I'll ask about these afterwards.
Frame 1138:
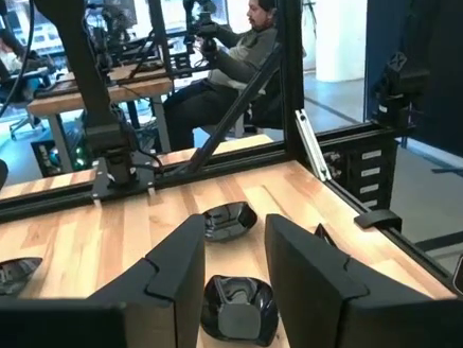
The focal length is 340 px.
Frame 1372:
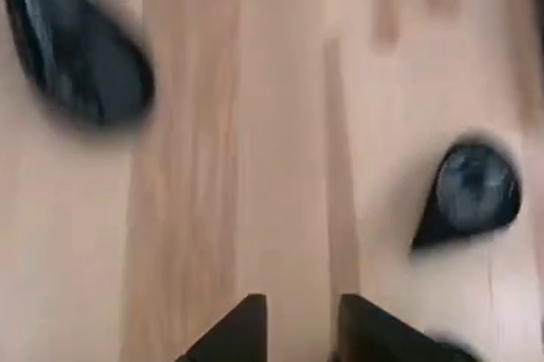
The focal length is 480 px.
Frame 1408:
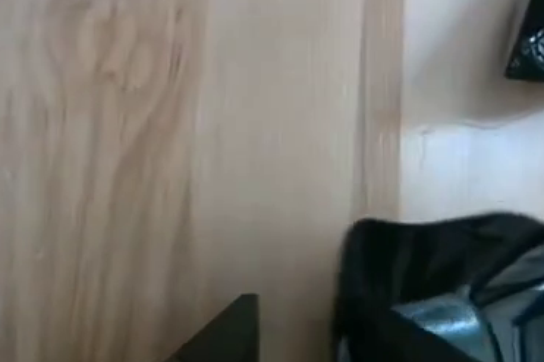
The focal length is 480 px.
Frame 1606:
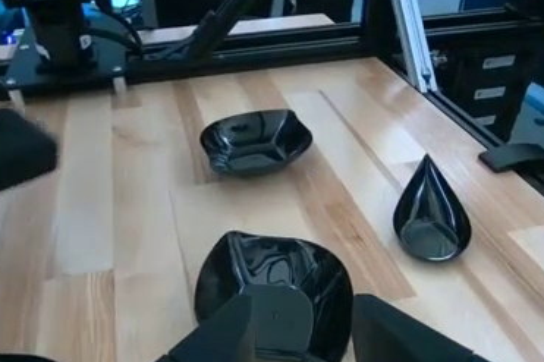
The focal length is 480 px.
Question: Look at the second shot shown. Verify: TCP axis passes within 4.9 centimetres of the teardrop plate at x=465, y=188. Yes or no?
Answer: no

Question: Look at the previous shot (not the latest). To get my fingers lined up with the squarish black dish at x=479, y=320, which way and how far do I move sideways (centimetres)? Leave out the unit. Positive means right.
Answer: 3.8

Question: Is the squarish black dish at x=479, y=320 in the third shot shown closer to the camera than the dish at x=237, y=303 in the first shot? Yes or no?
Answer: yes

